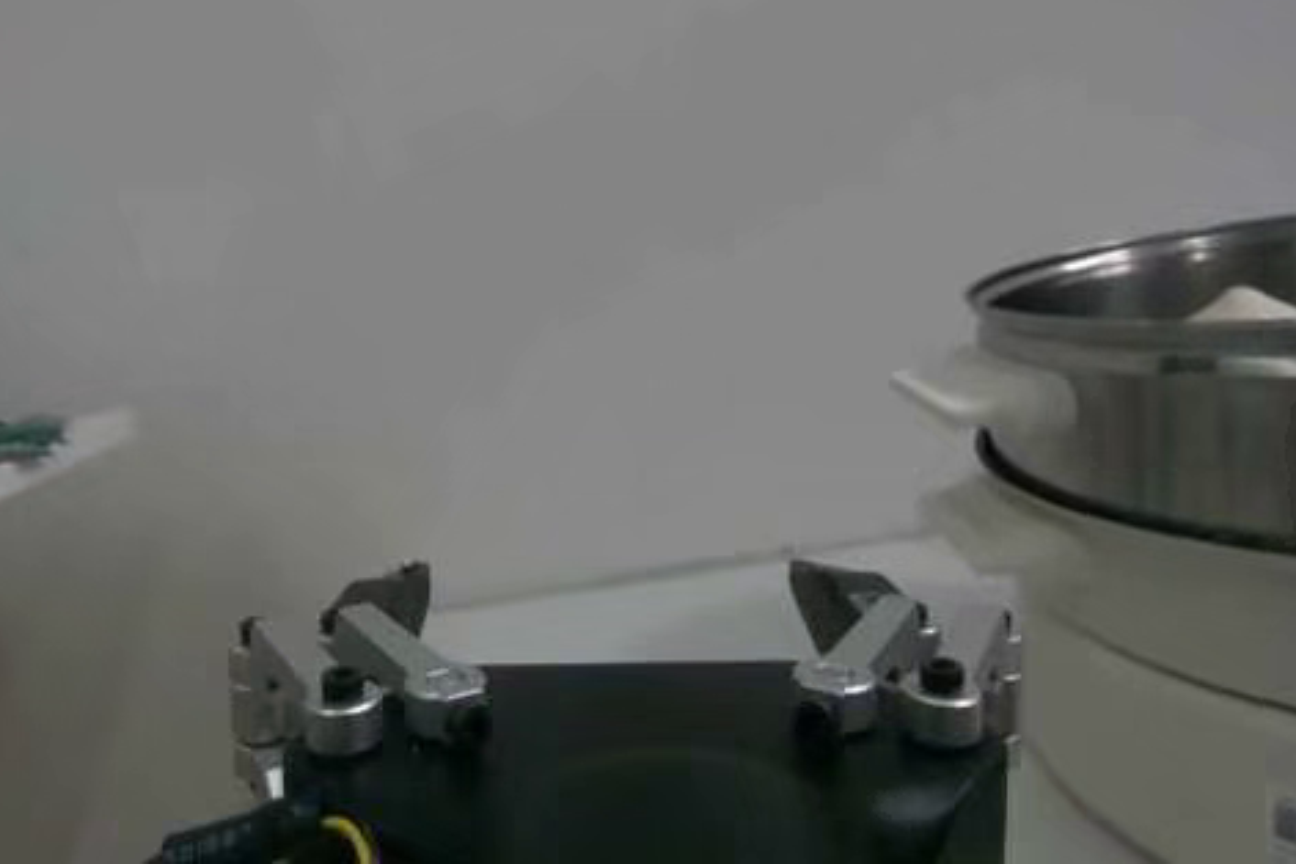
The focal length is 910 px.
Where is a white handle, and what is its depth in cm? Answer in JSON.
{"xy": [978, 392], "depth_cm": 34.4}
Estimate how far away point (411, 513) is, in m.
0.725
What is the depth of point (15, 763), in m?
0.779
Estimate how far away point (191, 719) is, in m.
0.765
